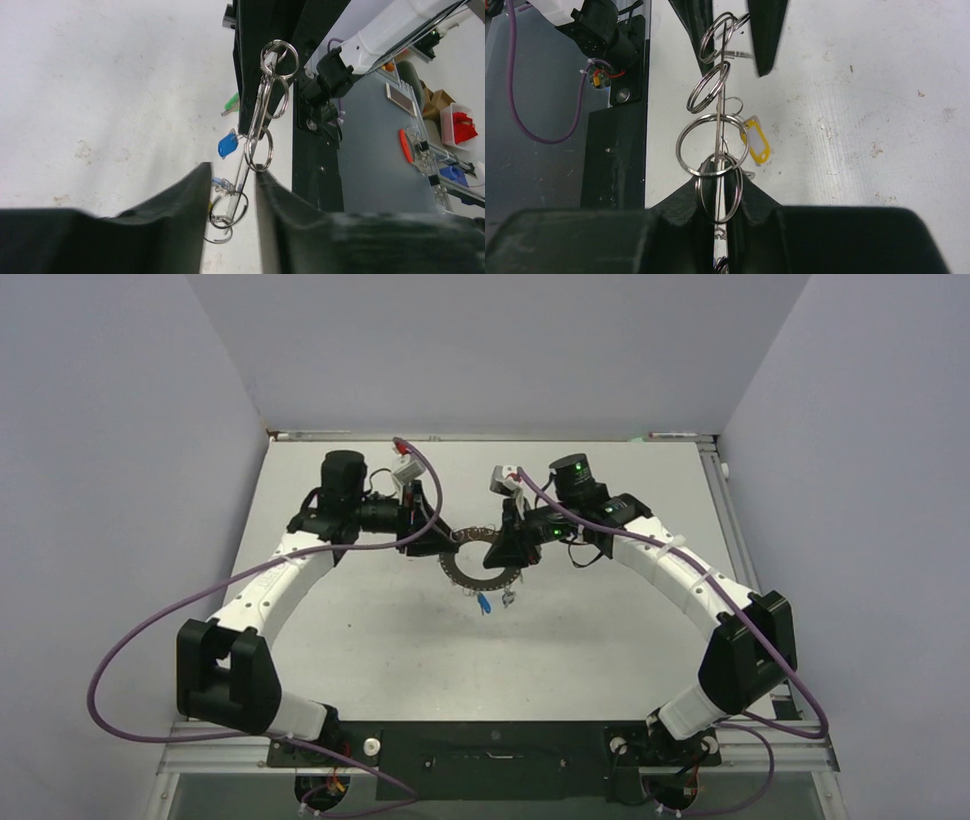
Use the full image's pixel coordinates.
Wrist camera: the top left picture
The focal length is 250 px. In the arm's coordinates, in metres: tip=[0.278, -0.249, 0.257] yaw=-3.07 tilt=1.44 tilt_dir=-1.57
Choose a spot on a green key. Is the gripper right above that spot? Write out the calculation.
Green key: at (231, 102)
Spot straight below the gripper: (155, 233)
Offset right in the image ≈ 0.098 m
Offset up in the image ≈ 0.255 m
Image right, in the arm's axes = (cos(yaw), sin(yaw)) = (cos(-3.07), sin(-3.07)) = (-0.997, -0.072)
Image up, in the arm's axes = (-sin(yaw), cos(yaw)) = (0.072, -0.997)
Move = offset right × image right + offset up × image up = 0.098 × (-0.997, -0.072) + 0.255 × (0.072, -0.997) = (-0.079, -0.261) m
New position = tip + move = (0.278, -0.249) + (-0.079, -0.261) = (0.199, -0.510) m
Length of the move = √((-0.079)² + (-0.261)²) = 0.273 m
Lined up (within 0.02 m)? 0.273 ≥ 0.02, so no
